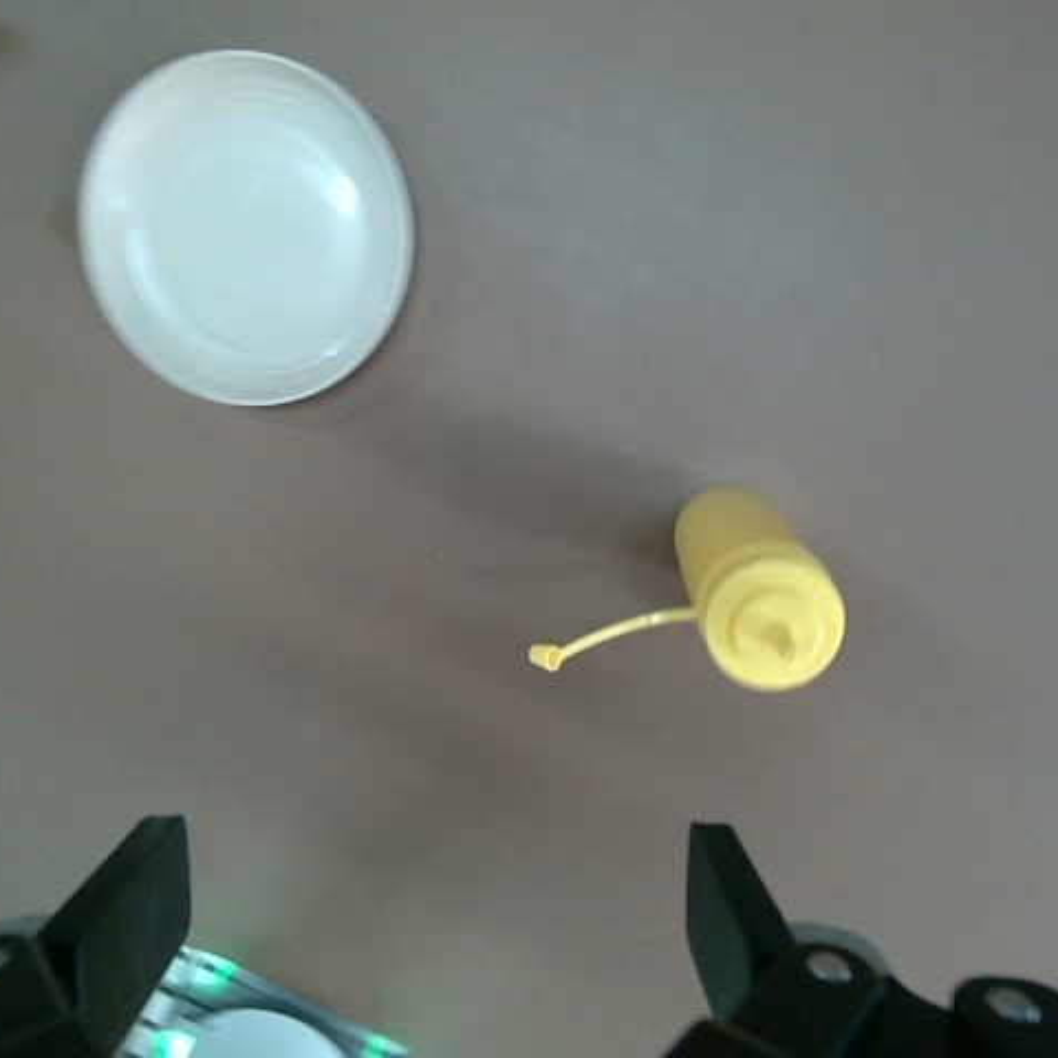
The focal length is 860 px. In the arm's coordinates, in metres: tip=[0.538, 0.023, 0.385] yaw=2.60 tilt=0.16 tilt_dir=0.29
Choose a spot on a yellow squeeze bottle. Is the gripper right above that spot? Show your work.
Yellow squeeze bottle: at (768, 607)
Going straight down, the gripper lands at: (543, 484)
Error right in the picture ≈ 0.106 m
Error up in the picture ≈ -0.021 m
Picture right, in the arm's axes = (cos(yaw), sin(yaw)) = (cos(2.60), sin(2.60)) = (-0.857, 0.516)
Picture up, in the arm's axes = (-sin(yaw), cos(yaw)) = (-0.516, -0.857)
Move = error right · picture right + error up · picture up = 0.106 · (-0.857, 0.516) + (-0.021) · (-0.516, -0.857) = (-0.080, 0.073) m
Target = tip + move = (0.538, 0.023) + (-0.080, 0.073) = (0.458, 0.096) m
Distance to move = √((-0.080)² + 0.073²) = 0.108 m
Lined up (within 0.02 m)? 0.108 ≥ 0.02, so no
